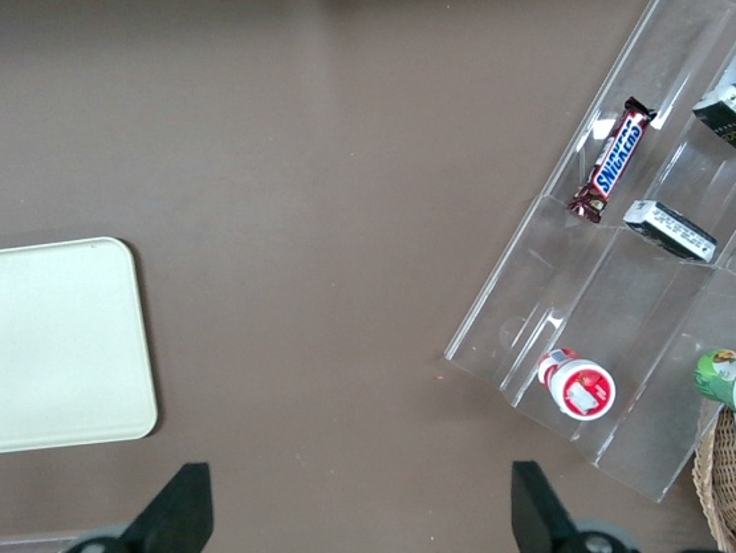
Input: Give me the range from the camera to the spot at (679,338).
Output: 51.9 centimeters.
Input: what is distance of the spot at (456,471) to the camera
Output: 62.2 centimeters.
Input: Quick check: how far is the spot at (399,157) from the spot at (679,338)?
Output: 35.5 centimeters.
